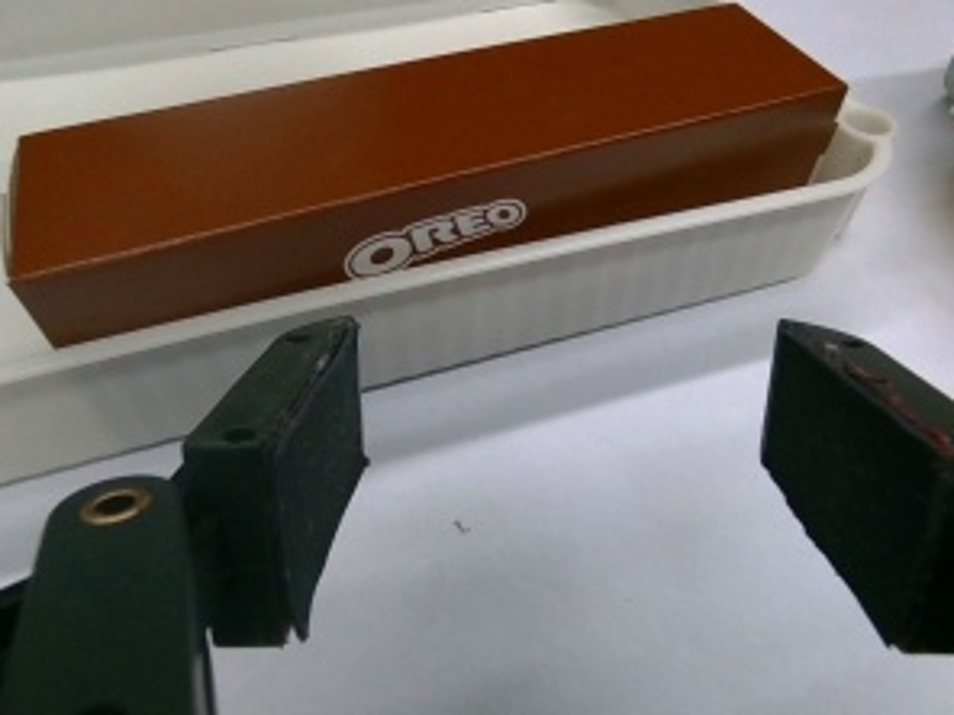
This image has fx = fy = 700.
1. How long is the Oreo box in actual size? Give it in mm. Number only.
185
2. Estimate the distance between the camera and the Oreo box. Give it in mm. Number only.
148
